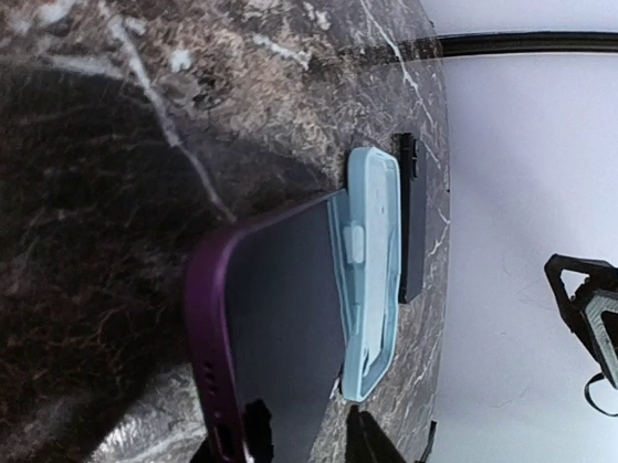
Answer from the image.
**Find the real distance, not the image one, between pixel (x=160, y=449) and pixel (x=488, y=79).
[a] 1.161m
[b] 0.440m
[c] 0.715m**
[c]

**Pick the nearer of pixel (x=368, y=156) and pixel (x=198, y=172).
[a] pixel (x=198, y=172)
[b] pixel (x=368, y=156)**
[a]

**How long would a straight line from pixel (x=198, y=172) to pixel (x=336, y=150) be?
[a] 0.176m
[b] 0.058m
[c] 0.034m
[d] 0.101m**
[d]

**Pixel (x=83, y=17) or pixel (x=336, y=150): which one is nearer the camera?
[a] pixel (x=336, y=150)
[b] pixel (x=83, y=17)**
[b]

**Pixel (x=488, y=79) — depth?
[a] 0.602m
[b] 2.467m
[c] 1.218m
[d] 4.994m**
[a]

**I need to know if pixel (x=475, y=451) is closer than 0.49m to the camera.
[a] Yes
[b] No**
[b]

